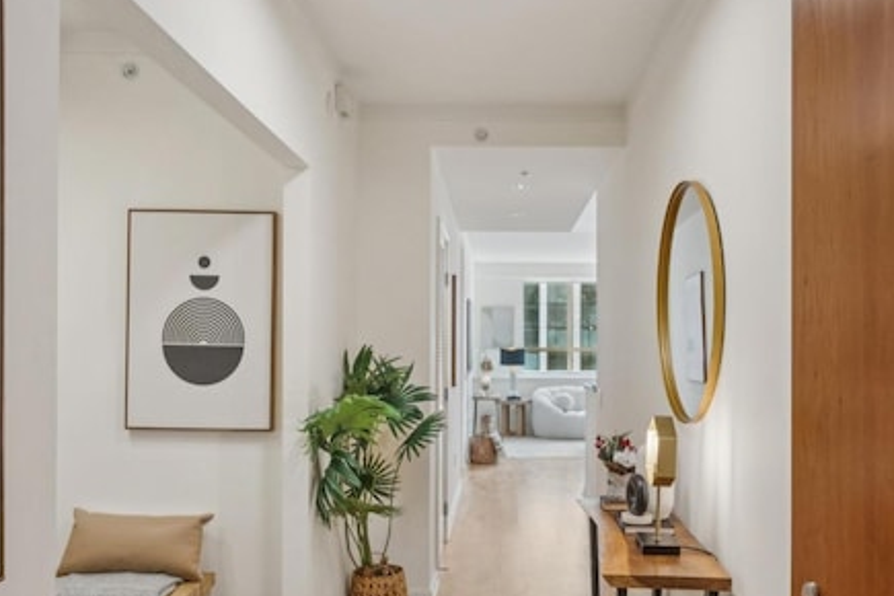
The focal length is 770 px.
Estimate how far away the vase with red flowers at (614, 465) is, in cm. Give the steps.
Opposite edges: (608, 434), (622, 499)
Actual size ≈ 25.7 cm
Apparent size = √((622 − 608)² + (499 − 434)²) = 66 px
Distance from the camera = focal length × actual size / apparent size = 770 × 25.7 / 66 = 299.8 cm
